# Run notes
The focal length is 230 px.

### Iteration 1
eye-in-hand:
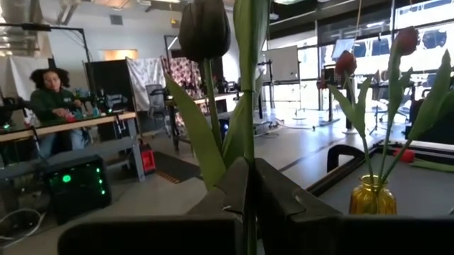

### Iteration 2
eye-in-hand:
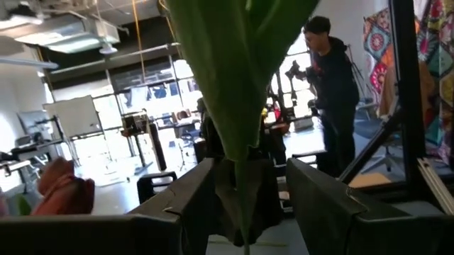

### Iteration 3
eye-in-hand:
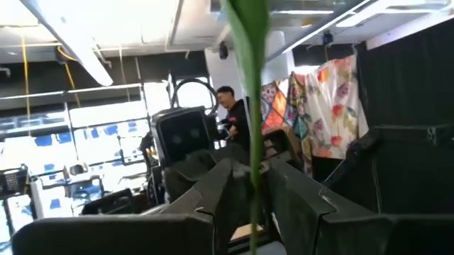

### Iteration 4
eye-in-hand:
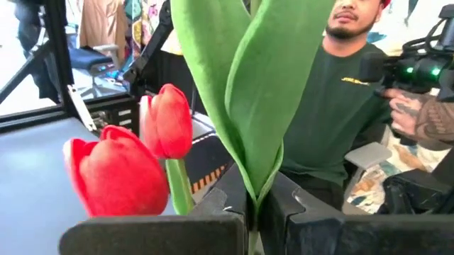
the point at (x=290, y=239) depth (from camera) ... 0.06 m.
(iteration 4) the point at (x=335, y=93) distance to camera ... 0.80 m.
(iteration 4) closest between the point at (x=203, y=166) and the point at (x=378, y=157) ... The point at (x=203, y=166).
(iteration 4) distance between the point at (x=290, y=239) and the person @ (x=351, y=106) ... 0.85 m.
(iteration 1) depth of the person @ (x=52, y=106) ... 2.31 m.
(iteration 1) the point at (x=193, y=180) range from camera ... 2.59 m.
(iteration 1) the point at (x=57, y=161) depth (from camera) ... 2.25 m.
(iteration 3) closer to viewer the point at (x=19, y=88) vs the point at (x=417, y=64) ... The point at (x=417, y=64).
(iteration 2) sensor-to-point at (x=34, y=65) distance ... 3.88 m.
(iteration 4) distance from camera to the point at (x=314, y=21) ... 0.06 m.
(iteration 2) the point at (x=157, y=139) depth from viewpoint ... 3.88 m.
